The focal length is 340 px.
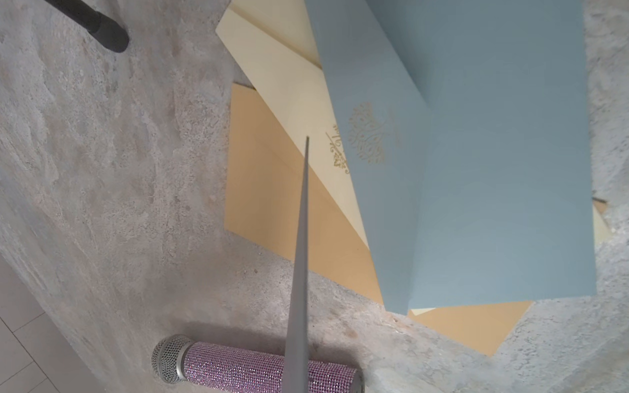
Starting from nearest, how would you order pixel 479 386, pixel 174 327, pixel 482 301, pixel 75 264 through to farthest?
1. pixel 482 301
2. pixel 479 386
3. pixel 174 327
4. pixel 75 264

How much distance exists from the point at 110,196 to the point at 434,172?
32.1cm

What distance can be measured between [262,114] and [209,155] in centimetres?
6.2

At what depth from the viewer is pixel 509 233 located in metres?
0.20

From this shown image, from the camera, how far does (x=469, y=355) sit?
0.24 metres

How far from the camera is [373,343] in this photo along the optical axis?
0.879 feet

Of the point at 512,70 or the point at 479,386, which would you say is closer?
the point at 512,70

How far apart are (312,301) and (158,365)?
0.20 m

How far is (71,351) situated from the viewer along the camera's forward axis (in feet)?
1.93

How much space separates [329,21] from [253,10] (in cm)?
5.0

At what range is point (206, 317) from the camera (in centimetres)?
35.2

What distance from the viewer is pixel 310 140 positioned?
8.98 inches

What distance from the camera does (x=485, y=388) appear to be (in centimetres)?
23.9

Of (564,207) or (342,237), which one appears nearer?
(564,207)

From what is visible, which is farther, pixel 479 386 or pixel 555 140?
pixel 479 386

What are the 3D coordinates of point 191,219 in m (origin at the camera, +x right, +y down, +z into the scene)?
(-0.116, 0.021, 0.305)

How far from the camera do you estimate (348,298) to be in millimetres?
263

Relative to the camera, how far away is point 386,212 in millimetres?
220

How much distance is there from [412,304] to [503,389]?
0.09 m

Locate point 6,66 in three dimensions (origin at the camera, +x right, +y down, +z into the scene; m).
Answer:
(-0.316, -0.123, 0.339)

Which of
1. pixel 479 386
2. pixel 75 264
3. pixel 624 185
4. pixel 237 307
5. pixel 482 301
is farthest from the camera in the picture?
pixel 75 264

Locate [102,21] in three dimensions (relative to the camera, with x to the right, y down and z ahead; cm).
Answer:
(-14.9, -11.2, 24.0)

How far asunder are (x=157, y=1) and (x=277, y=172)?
0.445 feet
